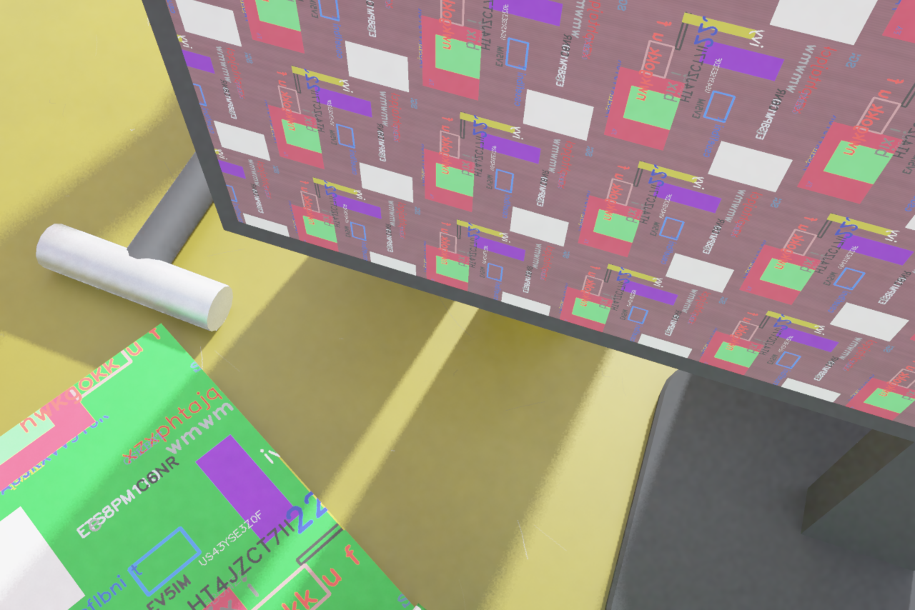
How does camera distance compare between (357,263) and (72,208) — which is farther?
(72,208)

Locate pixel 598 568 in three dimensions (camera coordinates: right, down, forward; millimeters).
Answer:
(70, 131, 446)

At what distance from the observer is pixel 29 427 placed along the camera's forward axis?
46.5 centimetres

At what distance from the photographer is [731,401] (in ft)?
1.58

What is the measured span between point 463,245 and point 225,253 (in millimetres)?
264

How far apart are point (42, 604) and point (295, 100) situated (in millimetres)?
289

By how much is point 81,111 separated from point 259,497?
30.2 centimetres

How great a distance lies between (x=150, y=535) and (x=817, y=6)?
0.38 meters

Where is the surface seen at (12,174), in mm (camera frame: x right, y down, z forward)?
(-278, -82, 562)

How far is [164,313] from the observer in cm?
50.6

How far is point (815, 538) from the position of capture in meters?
0.45

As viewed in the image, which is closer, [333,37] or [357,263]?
[333,37]

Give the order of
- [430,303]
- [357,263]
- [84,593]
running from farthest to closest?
[430,303] → [84,593] → [357,263]

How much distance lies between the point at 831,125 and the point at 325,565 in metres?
0.32

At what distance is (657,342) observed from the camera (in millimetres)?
323

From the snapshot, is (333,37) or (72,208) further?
(72,208)

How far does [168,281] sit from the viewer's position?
1.622 feet

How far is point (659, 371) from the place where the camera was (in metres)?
0.50

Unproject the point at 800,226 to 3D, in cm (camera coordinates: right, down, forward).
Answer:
(9.4, -2.2, 24.8)

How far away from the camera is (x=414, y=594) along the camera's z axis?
438mm

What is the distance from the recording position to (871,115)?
0.21m

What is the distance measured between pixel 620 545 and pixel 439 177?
247 millimetres

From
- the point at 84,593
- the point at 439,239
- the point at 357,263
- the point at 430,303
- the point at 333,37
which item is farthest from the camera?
the point at 430,303
